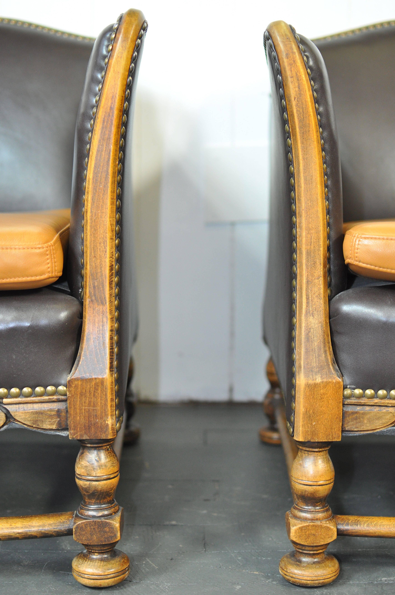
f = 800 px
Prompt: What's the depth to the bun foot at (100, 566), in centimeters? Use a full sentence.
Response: The bun foot at (100, 566) has a depth from the camera of 97 cm.

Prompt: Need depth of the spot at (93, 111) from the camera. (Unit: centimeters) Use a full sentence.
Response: Relative to the camera, the spot at (93, 111) sits at a depth of 95 cm.

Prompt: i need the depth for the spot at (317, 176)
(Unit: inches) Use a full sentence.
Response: The spot at (317, 176) lies at roughly 37 in from the camera.

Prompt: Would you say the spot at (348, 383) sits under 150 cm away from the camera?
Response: Yes.

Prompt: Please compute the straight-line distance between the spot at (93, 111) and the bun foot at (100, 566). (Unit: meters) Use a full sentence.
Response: The estimated distance from the bun foot at (100, 566) to the spot at (93, 111) is 0.55 m.

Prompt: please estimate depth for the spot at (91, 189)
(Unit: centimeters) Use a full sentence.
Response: Along the camera's viewing axis, the spot at (91, 189) is 94 cm out.

